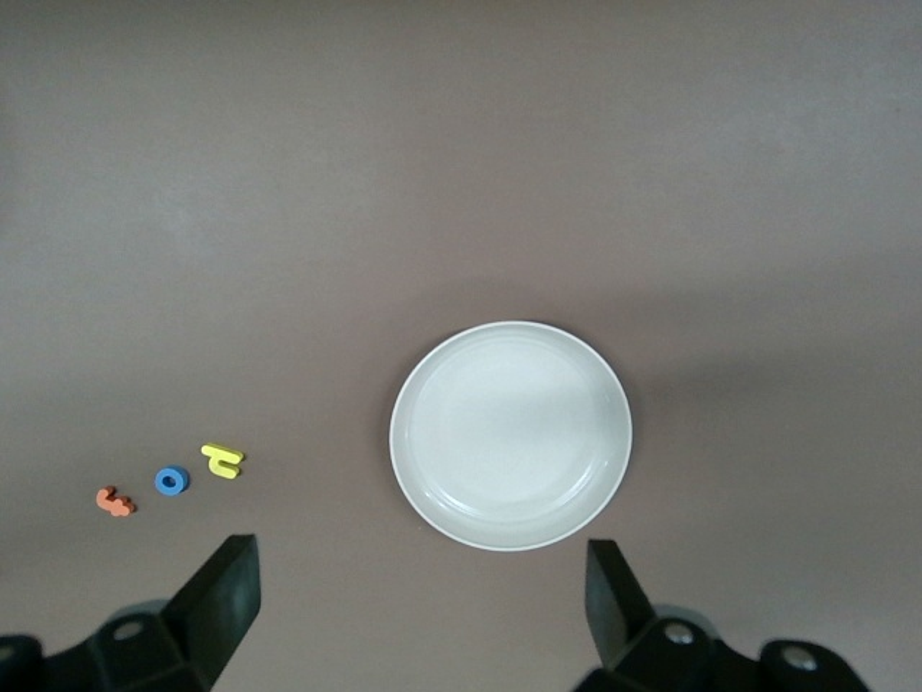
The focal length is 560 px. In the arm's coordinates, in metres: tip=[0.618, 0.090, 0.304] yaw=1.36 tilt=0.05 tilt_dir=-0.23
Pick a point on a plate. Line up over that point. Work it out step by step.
Plate: at (510, 421)
Where the gripper would land: (448, 362)
Offset right in the image ≈ 0.052 m
Offset up in the image ≈ -0.053 m
Image right, in the arm's axes = (cos(yaw), sin(yaw)) = (cos(1.36), sin(1.36)) = (0.209, 0.978)
Image up, in the arm's axes = (-sin(yaw), cos(yaw)) = (-0.978, 0.209)
Move = offset right × image right + offset up × image up = 0.052 × (0.209, 0.978) + (-0.053) × (-0.978, 0.209) = (0.063, 0.040) m
Target = tip + move = (0.618, 0.090) + (0.063, 0.040) = (0.681, 0.130) m
Distance to move = √(0.063² + 0.040²) = 0.075 m
Lined up before the move (within 0.02 m)? 0.075 ≥ 0.02, so no
